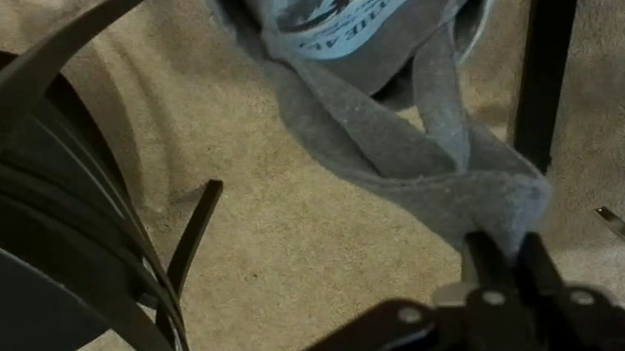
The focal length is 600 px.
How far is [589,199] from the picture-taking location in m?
1.35

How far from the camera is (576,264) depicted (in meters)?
1.43

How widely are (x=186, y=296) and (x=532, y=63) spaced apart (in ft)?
2.92

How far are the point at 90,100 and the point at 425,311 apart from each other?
115.6cm

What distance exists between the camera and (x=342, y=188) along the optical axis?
51.19 inches

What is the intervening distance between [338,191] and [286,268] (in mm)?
221

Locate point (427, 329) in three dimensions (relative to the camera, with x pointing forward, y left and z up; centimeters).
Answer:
(11.6, -2.3, -3.0)

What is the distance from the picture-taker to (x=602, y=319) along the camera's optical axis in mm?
112

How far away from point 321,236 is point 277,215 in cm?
11.2

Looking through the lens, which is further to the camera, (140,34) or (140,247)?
(140,34)

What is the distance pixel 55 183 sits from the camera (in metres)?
0.42

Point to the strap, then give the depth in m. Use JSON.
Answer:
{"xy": [476, 198], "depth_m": 0.154}

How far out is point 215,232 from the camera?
1.32 m

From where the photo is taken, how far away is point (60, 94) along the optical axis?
0.72 metres

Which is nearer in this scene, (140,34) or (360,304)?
(140,34)

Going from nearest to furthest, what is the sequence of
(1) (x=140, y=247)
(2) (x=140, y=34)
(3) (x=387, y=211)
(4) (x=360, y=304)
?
(1) (x=140, y=247) → (2) (x=140, y=34) → (3) (x=387, y=211) → (4) (x=360, y=304)

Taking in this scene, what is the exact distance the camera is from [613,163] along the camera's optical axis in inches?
51.62

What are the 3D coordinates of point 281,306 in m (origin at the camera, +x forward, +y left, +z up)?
(1.421, 0.071, -0.309)
